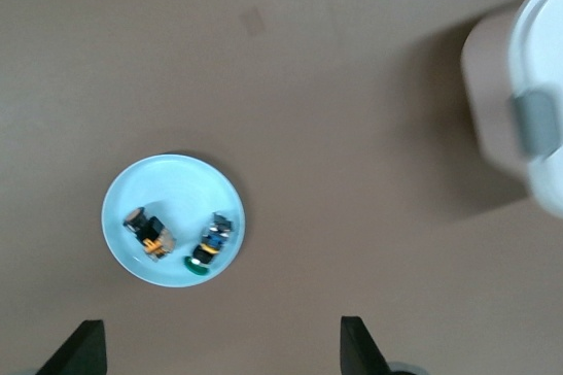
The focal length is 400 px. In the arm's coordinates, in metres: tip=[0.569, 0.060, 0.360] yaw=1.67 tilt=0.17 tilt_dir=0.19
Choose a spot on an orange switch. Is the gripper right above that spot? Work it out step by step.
Orange switch: pixel (147, 232)
Spot straight below the gripper: (237, 152)
Gap right in the picture ≈ -0.117 m
Gap up in the picture ≈ -0.094 m
Picture right, in the arm's axes = (cos(yaw), sin(yaw)) = (cos(1.67), sin(1.67)) = (-0.099, 0.995)
Picture up, in the arm's axes = (-sin(yaw), cos(yaw)) = (-0.995, -0.099)
Move = gap right × picture right + gap up × picture up = -0.117 × (-0.099, 0.995) + (-0.094) × (-0.995, -0.099) = (0.105, -0.107) m
New position = tip + move = (0.569, 0.060) + (0.105, -0.107) = (0.674, -0.047) m
Length of the move = √(0.105² + (-0.107)²) = 0.150 m
Lined up (within 0.02 m)? 0.150 ≥ 0.02, so no
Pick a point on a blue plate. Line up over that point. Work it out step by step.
Blue plate: pixel (128, 208)
Spot straight below the gripper: (237, 152)
Gap right in the picture ≈ -0.149 m
Gap up in the picture ≈ -0.072 m
Picture right, in the arm's axes = (cos(yaw), sin(yaw)) = (cos(1.67), sin(1.67)) = (-0.099, 0.995)
Picture up, in the arm's axes = (-sin(yaw), cos(yaw)) = (-0.995, -0.099)
Move = gap right × picture right + gap up × picture up = -0.149 × (-0.099, 0.995) + (-0.072) × (-0.995, -0.099) = (0.086, -0.141) m
New position = tip + move = (0.569, 0.060) + (0.086, -0.141) = (0.655, -0.081) m
Length of the move = √(0.086² + (-0.141)²) = 0.165 m
Already lined up (within 0.02 m)? 0.165 ≥ 0.02, so no
